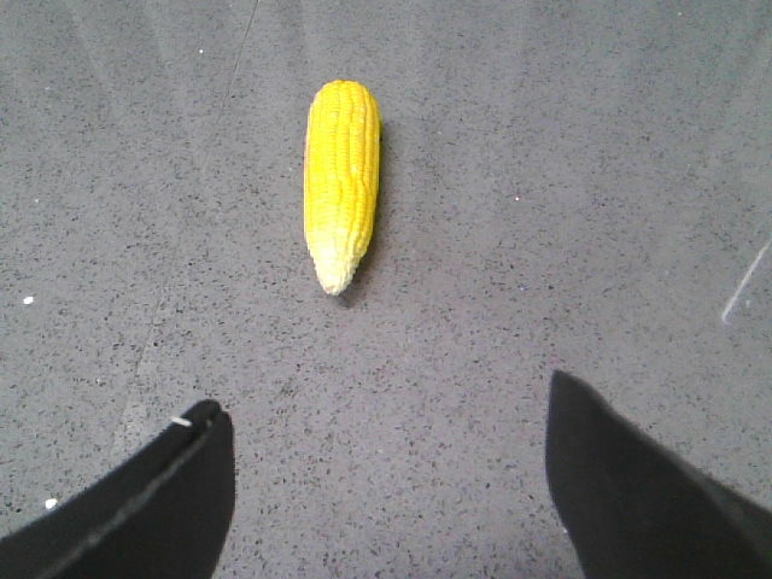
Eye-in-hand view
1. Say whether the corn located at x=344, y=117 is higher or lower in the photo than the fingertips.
higher
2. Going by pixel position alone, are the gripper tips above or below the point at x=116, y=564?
above
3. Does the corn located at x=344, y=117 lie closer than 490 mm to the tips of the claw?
yes
